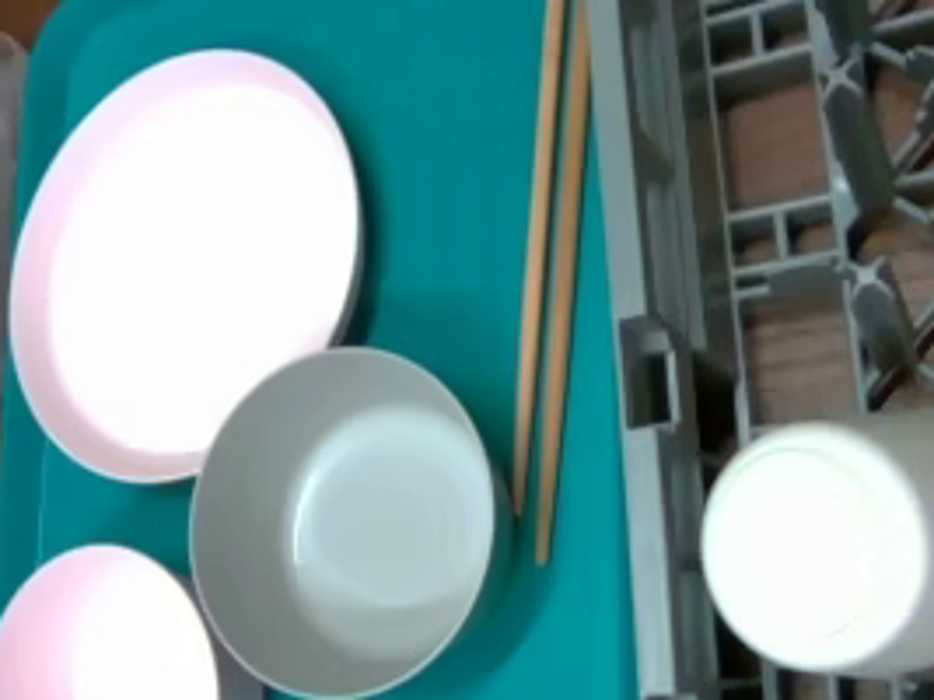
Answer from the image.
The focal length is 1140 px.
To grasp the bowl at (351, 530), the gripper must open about 11.8 centimetres.
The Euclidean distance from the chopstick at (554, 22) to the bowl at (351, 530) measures 20.4 centimetres.
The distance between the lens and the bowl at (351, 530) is 43.1 centimetres.
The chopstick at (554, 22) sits 42.0 centimetres from the camera.
